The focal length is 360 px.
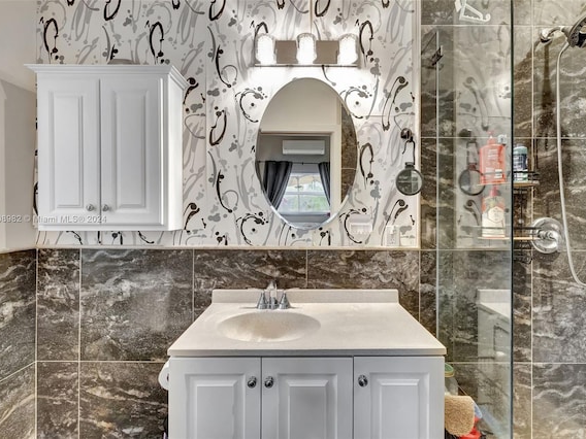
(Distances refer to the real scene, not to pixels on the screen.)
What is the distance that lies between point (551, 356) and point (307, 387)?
1.27m

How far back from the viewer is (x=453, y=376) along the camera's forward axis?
5.04 feet

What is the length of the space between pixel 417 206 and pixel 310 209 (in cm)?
55

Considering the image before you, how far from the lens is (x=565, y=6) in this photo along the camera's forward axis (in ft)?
5.41

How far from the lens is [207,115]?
6.10 ft

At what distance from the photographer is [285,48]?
183 centimetres

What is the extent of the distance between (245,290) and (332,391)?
28.6 inches

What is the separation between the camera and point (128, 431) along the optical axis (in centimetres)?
185

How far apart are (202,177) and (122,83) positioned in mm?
538

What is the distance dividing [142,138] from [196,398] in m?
1.09

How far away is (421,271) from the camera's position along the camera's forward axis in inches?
71.5

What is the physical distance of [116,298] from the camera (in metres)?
1.86

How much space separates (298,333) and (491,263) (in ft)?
2.78

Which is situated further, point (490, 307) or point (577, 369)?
point (577, 369)

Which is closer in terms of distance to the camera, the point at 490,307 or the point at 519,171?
the point at 490,307

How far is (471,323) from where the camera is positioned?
1413mm

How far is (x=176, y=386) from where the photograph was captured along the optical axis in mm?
1231

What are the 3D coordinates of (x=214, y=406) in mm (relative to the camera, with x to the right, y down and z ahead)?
(-263, 627, 1226)

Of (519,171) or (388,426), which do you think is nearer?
(388,426)

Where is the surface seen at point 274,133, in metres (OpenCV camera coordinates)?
(-0.09, -0.44, 1.84)

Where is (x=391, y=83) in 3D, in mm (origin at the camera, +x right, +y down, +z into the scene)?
(504, -693, 1839)
